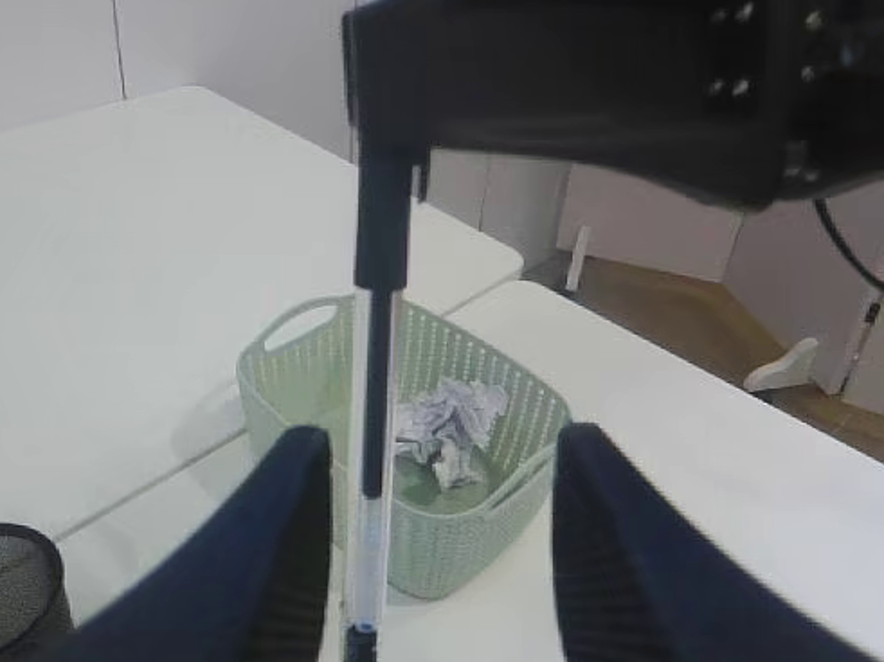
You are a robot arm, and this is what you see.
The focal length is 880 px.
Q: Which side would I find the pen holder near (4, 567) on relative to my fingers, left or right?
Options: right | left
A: left
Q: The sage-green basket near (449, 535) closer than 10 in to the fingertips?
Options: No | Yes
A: No
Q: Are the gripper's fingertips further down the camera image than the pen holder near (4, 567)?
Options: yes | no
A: no
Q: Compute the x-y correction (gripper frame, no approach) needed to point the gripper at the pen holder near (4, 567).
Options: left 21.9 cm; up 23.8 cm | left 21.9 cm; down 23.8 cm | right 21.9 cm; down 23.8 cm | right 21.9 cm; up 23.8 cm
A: left 21.9 cm; down 23.8 cm
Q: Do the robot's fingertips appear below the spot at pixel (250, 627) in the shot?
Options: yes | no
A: no
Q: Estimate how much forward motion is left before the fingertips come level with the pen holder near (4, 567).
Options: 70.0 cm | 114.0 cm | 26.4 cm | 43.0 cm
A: 26.4 cm
